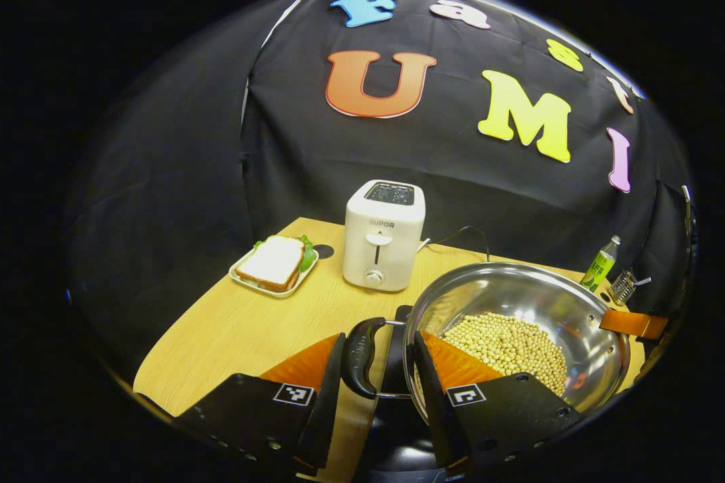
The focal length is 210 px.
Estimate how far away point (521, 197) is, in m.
0.52
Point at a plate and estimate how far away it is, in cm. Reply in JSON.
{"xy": [250, 284], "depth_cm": 28.1}
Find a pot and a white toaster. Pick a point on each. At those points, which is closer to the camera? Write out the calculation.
Pot: pixel (509, 289), depth ≈ 22.5 cm
White toaster: pixel (384, 222), depth ≈ 26.2 cm
Depths: 22.5 < 26.2
Closer to the camera: pot
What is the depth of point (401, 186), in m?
0.40
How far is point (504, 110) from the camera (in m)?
0.41
